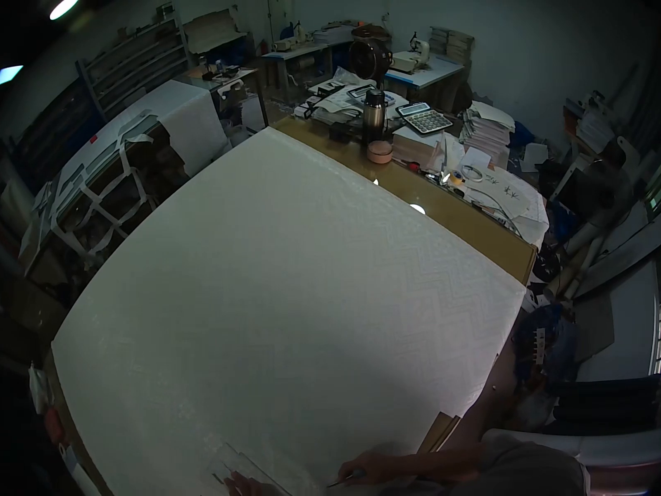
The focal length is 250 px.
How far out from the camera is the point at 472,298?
0.59m

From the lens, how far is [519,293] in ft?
1.89

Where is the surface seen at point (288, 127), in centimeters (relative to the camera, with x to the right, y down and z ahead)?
(-20.6, -56.1, 108.4)

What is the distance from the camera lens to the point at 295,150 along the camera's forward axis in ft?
2.99

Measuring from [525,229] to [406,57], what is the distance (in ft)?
6.84

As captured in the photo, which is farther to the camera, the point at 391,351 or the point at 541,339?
the point at 541,339

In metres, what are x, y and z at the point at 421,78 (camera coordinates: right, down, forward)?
(0.778, -1.502, 1.774)

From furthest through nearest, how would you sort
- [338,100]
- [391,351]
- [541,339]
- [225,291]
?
[541,339] → [338,100] → [225,291] → [391,351]

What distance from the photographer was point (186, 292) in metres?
0.61

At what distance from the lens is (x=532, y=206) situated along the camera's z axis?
751 millimetres

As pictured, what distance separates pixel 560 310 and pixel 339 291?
5.434 feet

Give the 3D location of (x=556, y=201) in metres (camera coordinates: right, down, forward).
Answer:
(2.230, -0.454, 1.739)

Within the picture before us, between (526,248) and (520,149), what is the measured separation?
2.63m

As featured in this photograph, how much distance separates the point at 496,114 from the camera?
1.25 m

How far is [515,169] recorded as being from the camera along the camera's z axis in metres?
1.78

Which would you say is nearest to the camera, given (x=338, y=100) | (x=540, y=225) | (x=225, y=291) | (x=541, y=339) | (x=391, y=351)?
(x=391, y=351)

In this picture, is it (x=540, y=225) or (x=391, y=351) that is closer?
(x=391, y=351)

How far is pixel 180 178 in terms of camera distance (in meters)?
1.73

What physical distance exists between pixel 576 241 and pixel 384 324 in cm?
197.5

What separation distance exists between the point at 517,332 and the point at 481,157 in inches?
46.79

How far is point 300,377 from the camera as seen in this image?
1.688 feet

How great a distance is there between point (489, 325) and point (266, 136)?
1064mm
